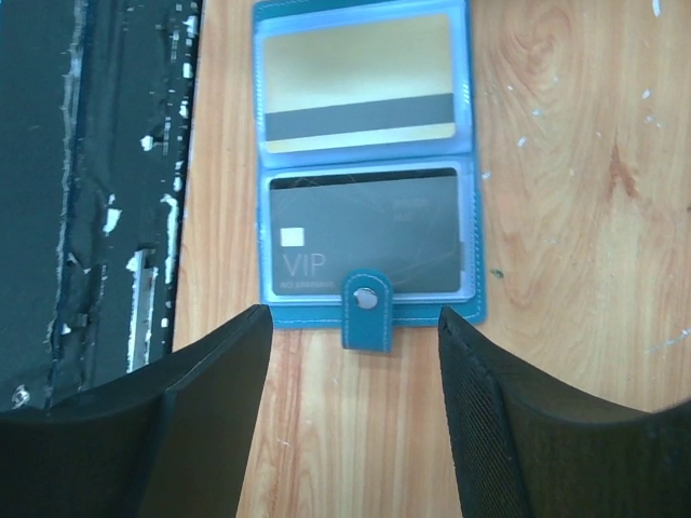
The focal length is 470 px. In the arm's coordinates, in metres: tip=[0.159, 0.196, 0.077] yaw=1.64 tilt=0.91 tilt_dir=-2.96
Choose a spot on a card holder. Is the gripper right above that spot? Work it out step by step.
Card holder: at (370, 188)
Going straight down, the gripper lands at: (366, 308)
Offset right in the picture ≈ -0.001 m
Offset up in the picture ≈ 0.051 m
Picture right, in the arm's axes = (cos(yaw), sin(yaw)) = (cos(1.64), sin(1.64)) = (-0.069, 0.998)
Picture up, in the arm's axes = (-sin(yaw), cos(yaw)) = (-0.998, -0.069)
Move = offset right * picture right + offset up * picture up = -0.001 * (-0.069, 0.998) + 0.051 * (-0.998, -0.069) = (-0.051, -0.005) m
New position = tip + move = (0.159, 0.196) + (-0.051, -0.005) = (0.108, 0.191) m
Length of the move = sqrt((-0.051)^2 + (-0.005)^2) = 0.051 m
Lined up (within 0.02 m)? 0.051 >= 0.02, so no
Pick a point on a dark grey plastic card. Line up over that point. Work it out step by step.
Dark grey plastic card: at (370, 220)
Going straight down, the gripper lands at: (366, 308)
Offset right in the picture ≈ -0.001 m
Offset up in the picture ≈ 0.037 m
Picture right, in the arm's axes = (cos(yaw), sin(yaw)) = (cos(1.64), sin(1.64)) = (-0.069, 0.998)
Picture up, in the arm's axes = (-sin(yaw), cos(yaw)) = (-0.998, -0.069)
Move = offset right * picture right + offset up * picture up = -0.001 * (-0.069, 0.998) + 0.037 * (-0.998, -0.069) = (-0.037, -0.004) m
New position = tip + move = (0.159, 0.196) + (-0.037, -0.004) = (0.122, 0.192) m
Length of the move = sqrt((-0.037)^2 + (-0.004)^2) = 0.037 m
Lined up before moving (within 0.02 m)? 0.037 >= 0.02, so no
